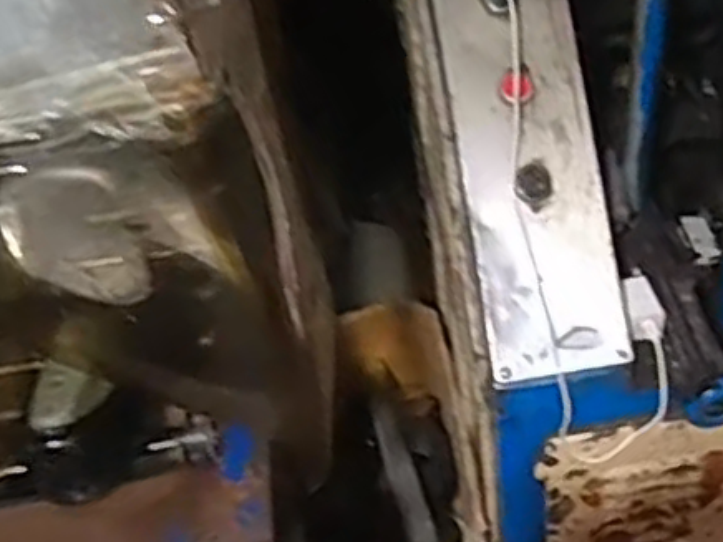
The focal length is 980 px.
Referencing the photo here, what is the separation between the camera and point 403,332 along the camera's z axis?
51.09 inches

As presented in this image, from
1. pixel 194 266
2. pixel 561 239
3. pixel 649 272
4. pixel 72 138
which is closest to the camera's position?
pixel 72 138

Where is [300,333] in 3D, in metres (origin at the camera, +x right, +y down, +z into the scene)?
(-0.044, 0.047, 0.742)

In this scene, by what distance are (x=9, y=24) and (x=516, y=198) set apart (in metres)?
0.500

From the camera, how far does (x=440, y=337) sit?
1.257 m

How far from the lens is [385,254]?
1.667 m

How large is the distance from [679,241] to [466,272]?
24.6 cm

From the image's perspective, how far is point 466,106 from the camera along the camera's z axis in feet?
2.941

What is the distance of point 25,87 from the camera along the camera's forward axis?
527mm

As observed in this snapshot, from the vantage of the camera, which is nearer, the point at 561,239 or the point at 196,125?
the point at 196,125

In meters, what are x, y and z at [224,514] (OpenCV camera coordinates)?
(-0.102, 0.185, 0.765)

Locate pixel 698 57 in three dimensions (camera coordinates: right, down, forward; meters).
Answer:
(0.441, -0.281, 1.242)

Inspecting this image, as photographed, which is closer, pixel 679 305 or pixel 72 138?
pixel 72 138

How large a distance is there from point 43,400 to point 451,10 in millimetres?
487

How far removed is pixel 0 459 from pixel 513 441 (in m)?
0.447

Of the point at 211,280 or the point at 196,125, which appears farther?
the point at 211,280

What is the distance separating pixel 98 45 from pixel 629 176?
62.1 cm

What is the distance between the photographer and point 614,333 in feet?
2.868

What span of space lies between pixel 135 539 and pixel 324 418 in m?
0.166

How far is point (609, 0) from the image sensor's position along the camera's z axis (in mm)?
1125

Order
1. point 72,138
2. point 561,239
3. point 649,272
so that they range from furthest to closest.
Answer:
1. point 649,272
2. point 561,239
3. point 72,138

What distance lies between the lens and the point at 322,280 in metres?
0.831

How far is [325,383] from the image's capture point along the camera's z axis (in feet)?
2.597
